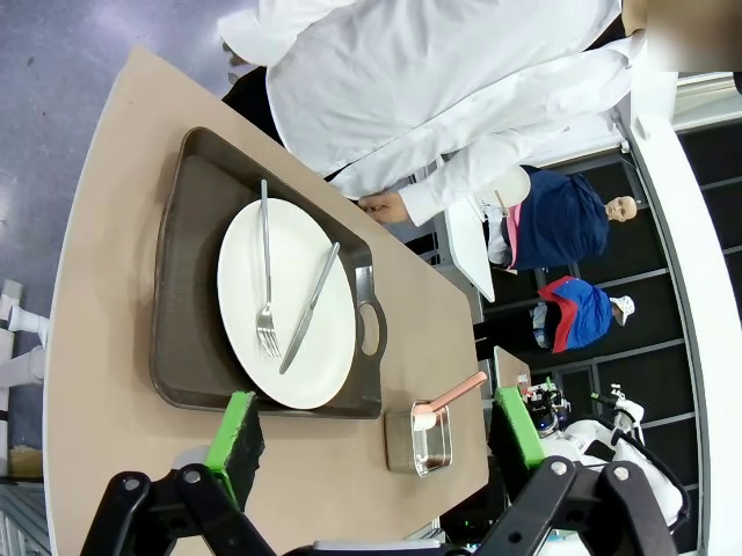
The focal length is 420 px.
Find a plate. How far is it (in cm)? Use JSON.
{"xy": [241, 278], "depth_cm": 43.6}
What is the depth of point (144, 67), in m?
0.367
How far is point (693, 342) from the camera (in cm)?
341.2
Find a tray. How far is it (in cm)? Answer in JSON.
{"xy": [186, 290], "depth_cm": 37.9}
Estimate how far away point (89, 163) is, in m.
0.302
